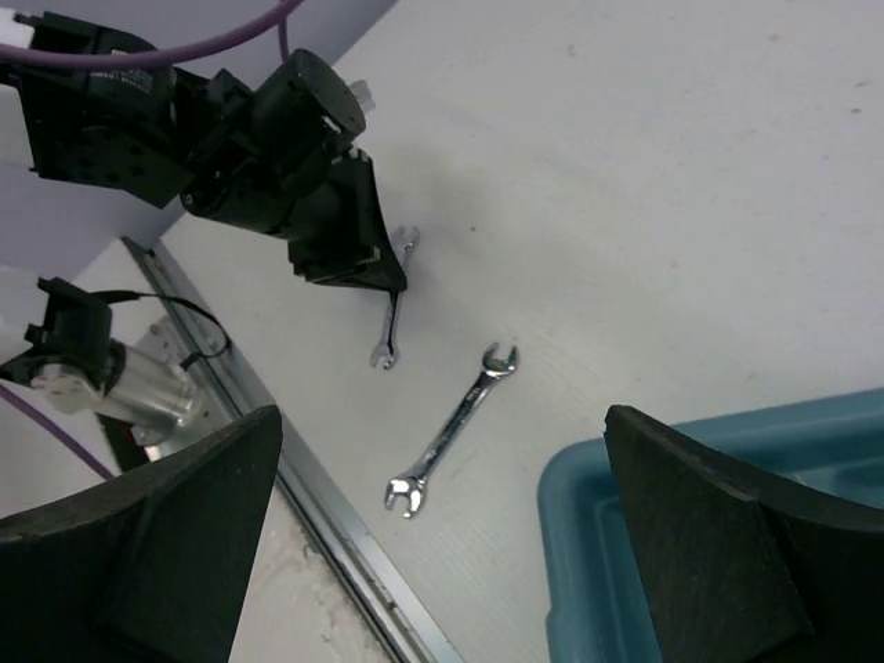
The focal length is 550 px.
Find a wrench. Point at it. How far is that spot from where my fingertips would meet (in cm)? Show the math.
Where the fingertips would meet: pixel (441, 420), depth ≈ 14.9 cm
Wrench: pixel (409, 484), depth ≈ 41.5 cm
Ahead = object depth - fingertip depth = 41.5 - 14.9 = 26.6 cm
Right of the fingertips ≈ -2.8 cm
Down from the fingertips ≈ 9.0 cm
Distance = sqrt(ahead^2 + right^2 + down^2) = sqrt(26.6^2 + (-2.8)^2 + 9.0^2) = 28.2 cm
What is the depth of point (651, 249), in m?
0.42
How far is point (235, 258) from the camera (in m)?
0.62
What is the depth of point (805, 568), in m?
0.07
